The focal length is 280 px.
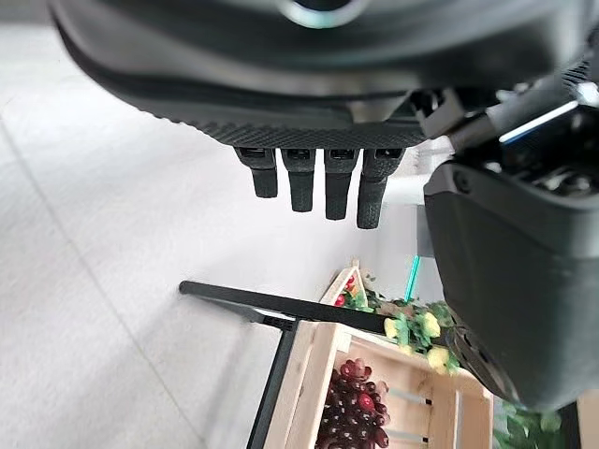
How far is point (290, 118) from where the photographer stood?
2.38 inches

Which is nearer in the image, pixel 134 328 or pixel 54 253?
pixel 54 253

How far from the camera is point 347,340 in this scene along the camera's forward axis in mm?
387

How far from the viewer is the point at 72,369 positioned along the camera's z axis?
0.449 meters

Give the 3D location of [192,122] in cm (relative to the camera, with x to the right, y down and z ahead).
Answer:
(-2.8, -2.6, 6.5)

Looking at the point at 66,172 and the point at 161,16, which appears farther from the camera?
the point at 66,172

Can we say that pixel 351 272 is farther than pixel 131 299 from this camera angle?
Yes

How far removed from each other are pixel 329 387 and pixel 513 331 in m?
0.413

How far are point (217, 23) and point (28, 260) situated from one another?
0.537 metres

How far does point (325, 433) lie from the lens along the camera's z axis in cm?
38.8

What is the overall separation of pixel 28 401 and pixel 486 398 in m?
0.704

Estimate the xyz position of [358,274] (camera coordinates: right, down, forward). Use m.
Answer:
(0.220, 0.199, 1.381)

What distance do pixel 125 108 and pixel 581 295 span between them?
63.8 cm

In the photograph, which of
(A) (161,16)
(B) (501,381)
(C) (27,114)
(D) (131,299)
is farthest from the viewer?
(D) (131,299)

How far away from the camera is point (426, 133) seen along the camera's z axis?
6.2 centimetres

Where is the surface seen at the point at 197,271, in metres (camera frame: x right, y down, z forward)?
(-0.270, 0.088, 0.655)

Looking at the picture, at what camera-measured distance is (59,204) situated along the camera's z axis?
430 mm

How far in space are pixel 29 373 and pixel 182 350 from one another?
263mm

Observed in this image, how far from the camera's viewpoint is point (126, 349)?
0.522 metres

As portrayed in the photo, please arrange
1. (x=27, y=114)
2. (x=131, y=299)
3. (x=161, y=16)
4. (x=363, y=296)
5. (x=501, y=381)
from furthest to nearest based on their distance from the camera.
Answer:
(x=363, y=296)
(x=131, y=299)
(x=27, y=114)
(x=501, y=381)
(x=161, y=16)

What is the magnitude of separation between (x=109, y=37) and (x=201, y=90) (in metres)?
0.015

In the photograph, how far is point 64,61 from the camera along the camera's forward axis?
1.387 ft

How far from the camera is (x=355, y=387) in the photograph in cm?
43.0
